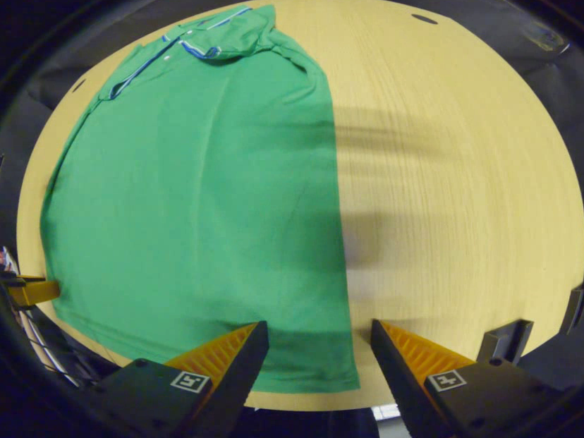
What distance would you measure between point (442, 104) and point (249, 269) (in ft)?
0.723

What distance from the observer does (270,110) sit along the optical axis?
15.7cm

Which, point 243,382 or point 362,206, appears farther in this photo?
point 362,206

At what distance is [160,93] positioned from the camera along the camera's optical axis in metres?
0.176

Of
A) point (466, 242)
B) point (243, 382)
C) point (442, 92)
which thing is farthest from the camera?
point (442, 92)

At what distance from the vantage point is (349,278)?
0.428 feet

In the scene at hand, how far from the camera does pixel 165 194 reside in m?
0.153

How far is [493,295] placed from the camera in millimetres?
112

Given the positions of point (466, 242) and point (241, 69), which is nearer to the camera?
point (466, 242)

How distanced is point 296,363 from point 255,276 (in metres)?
0.076

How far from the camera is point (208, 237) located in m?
0.144

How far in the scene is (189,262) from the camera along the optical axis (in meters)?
0.143

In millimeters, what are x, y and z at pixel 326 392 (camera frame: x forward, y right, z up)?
(119, 20, -146)

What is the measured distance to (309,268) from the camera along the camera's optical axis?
0.438ft

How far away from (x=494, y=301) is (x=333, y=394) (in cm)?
15.2

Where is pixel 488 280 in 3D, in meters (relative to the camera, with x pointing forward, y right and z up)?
(0.115, 0.146, -0.051)

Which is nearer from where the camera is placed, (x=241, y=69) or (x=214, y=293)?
(x=214, y=293)

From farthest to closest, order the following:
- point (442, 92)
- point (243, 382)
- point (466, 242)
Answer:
point (442, 92) → point (466, 242) → point (243, 382)

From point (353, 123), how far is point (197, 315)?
0.629ft

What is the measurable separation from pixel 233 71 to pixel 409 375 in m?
0.285

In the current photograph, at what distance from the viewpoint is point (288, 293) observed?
13.2 cm

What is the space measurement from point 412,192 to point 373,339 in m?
0.113

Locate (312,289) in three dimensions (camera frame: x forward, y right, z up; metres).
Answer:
(0.131, 0.012, -0.049)
